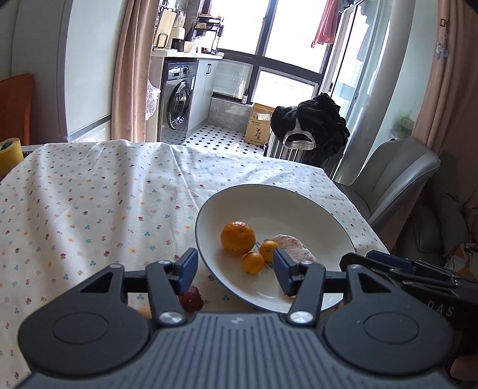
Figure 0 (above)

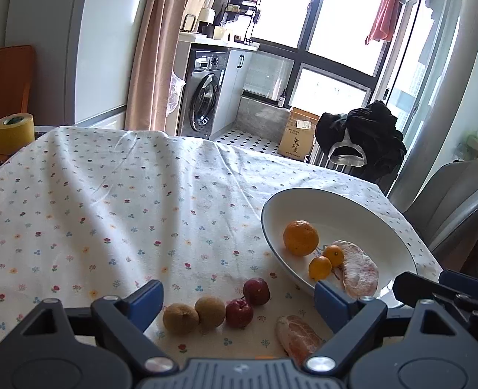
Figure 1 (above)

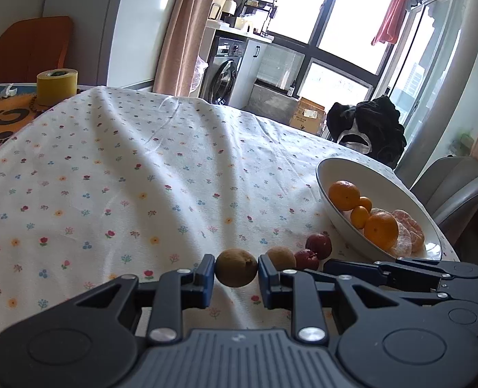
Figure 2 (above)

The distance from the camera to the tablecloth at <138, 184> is 0.2 m.
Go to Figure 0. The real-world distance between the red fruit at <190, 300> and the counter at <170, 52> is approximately 1.6 m.
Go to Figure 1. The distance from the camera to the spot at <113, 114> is 1.0 m.
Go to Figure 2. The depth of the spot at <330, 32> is 2.2 m.
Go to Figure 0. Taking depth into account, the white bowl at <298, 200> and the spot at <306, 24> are 2.6 m apart.
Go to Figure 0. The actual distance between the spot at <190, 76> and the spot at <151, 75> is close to 0.5 m.
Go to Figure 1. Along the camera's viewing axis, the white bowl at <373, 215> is 0.4 m out.
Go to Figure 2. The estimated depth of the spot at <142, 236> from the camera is 0.2 m.
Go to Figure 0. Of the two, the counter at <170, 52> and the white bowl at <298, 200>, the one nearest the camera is the white bowl.
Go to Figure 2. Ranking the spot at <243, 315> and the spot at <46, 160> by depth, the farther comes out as the spot at <46, 160>.
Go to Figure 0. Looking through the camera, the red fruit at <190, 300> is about 0.2 m away.
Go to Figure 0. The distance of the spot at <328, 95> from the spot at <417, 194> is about 0.8 m.
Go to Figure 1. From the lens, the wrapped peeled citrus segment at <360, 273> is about 0.3 m away.
